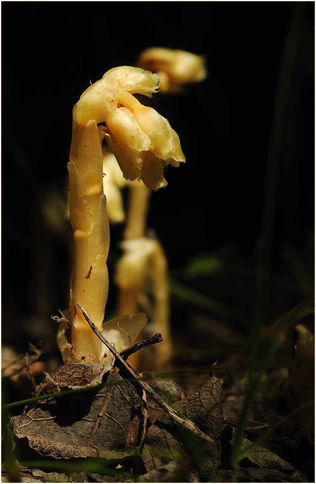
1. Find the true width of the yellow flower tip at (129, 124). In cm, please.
2.2 cm
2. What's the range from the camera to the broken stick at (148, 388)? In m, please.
0.152 m
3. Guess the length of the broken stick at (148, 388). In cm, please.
4.2 cm
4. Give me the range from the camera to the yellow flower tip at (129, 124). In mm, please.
149 mm
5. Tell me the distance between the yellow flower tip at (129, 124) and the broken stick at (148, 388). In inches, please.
2.2 in
